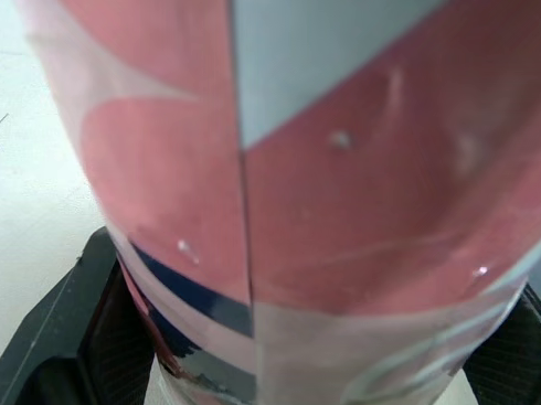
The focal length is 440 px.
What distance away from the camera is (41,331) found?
0.063m

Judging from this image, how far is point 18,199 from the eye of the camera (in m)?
0.116

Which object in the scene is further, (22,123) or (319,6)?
(22,123)

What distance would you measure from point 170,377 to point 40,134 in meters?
0.084

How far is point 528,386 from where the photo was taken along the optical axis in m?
0.066

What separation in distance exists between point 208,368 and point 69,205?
0.073 meters

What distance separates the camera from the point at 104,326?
6.5 centimetres

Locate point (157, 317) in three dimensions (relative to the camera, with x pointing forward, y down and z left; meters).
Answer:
(0.064, 0.017, 0.016)

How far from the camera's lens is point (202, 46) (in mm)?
50

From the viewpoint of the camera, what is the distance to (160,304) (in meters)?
0.061

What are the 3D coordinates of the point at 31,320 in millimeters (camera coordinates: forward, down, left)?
(65, 17, 35)

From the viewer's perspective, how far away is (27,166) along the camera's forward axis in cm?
12.0

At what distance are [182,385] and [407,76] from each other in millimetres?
59

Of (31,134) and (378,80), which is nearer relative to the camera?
(378,80)

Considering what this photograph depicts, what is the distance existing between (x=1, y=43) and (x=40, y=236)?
0.070m

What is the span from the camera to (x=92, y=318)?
0.064 meters

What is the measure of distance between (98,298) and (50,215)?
0.196ft

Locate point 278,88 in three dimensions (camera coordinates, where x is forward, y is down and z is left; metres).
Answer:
(0.050, -0.013, -0.001)

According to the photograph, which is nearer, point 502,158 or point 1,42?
point 502,158

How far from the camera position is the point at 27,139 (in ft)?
0.403

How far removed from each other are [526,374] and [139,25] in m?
0.073
